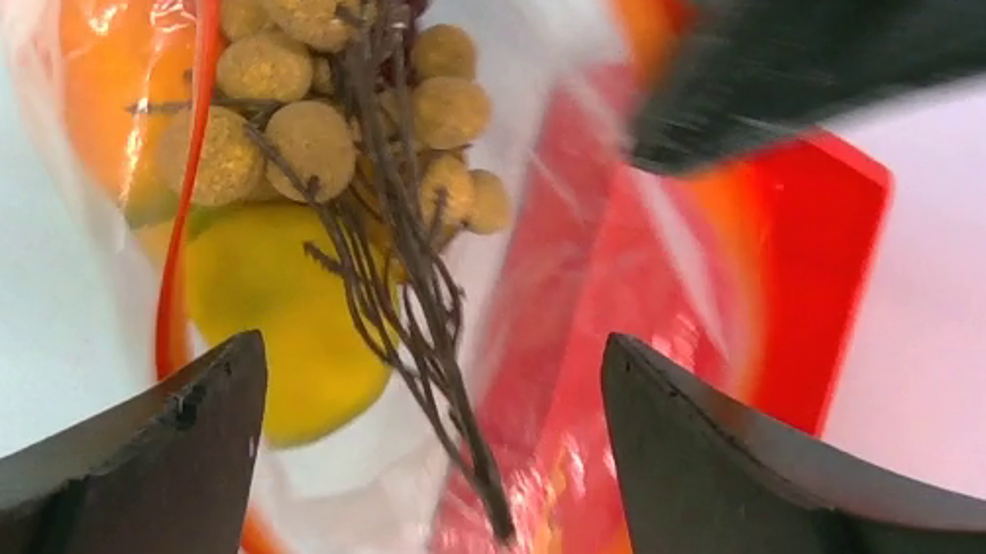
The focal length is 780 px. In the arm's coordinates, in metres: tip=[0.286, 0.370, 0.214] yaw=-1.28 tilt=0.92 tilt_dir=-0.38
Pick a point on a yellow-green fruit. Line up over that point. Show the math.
Yellow-green fruit: at (254, 279)
Spot straight below the gripper: (247, 272)
Gap right in the image ≈ 0.001 m
Gap up in the image ≈ -0.002 m
Image right, in the arm's axes = (cos(yaw), sin(yaw)) = (cos(-1.28), sin(-1.28)) = (0.287, -0.958)
Image up, in the arm's axes = (-sin(yaw), cos(yaw)) = (0.958, 0.287)
Move = gap right × image right + gap up × image up = 0.001 × (0.287, -0.958) + (-0.002) × (0.958, 0.287) = (-0.002, -0.002) m
New position = tip + move = (0.286, 0.370) + (-0.002, -0.002) = (0.284, 0.368) m
Distance to move = √((-0.002)² + (-0.002)²) = 0.003 m
Lined up before the move (within 0.02 m)? 0.003 < 0.02, so yes
